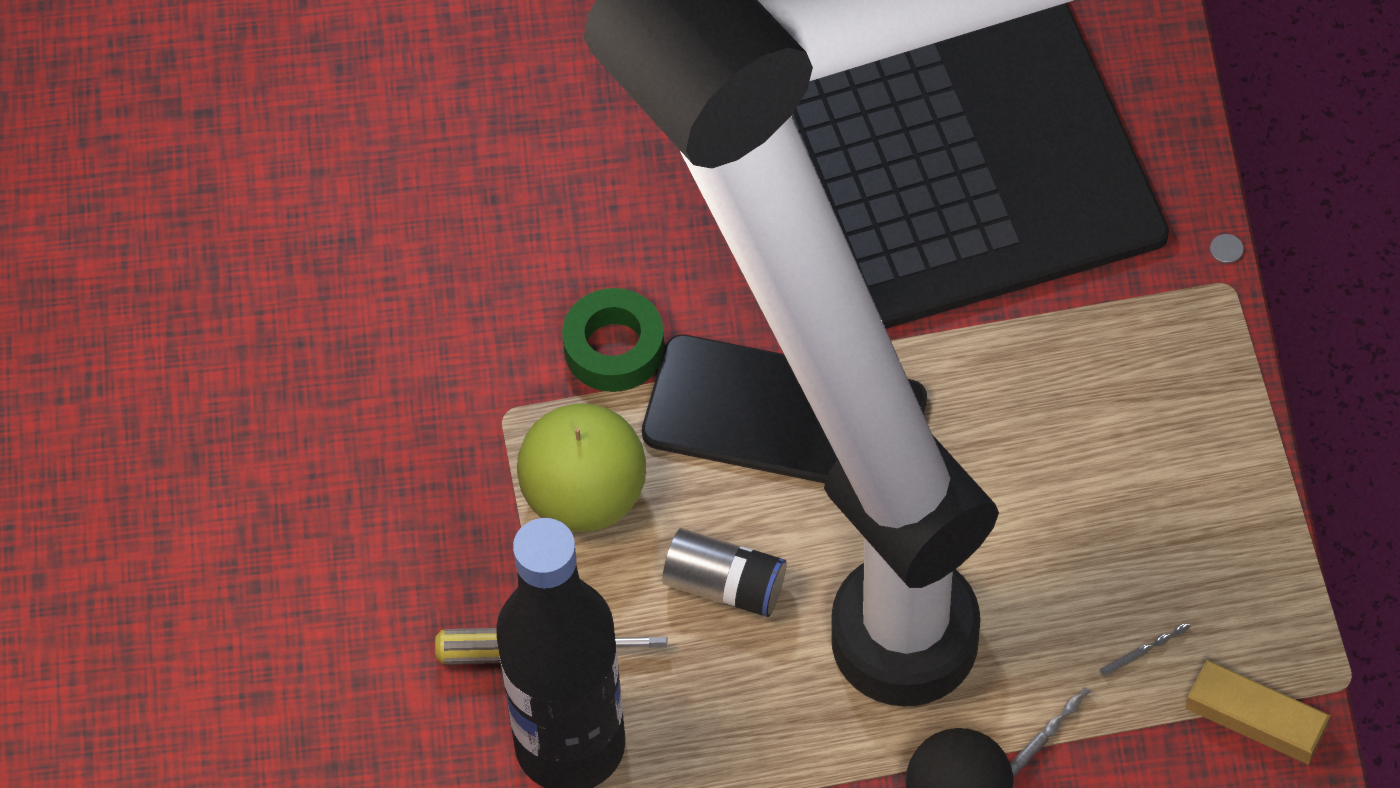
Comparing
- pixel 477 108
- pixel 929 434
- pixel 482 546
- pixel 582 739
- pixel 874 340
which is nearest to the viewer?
pixel 874 340

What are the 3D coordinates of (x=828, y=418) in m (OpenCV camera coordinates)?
(0.060, 0.011, 1.809)

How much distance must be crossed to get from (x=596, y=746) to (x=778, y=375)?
0.268m

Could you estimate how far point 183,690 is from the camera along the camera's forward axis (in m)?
2.115

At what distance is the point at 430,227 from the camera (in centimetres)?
225.8

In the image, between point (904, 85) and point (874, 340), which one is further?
point (904, 85)

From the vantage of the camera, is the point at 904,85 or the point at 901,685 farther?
the point at 904,85

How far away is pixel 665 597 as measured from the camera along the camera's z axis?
2.134m

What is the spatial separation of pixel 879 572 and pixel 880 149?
1.140 feet

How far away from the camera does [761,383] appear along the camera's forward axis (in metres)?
2.190

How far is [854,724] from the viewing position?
6.868ft

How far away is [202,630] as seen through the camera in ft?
6.997

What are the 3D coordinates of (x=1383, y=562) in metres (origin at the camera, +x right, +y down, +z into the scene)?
(0.543, 0.134, 3.081)

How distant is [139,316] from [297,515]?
163mm

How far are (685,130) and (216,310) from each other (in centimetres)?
81.2

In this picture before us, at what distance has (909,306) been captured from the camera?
7.248ft

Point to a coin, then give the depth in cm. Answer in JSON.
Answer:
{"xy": [1226, 248], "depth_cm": 223.4}

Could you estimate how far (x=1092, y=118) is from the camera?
2.269 metres
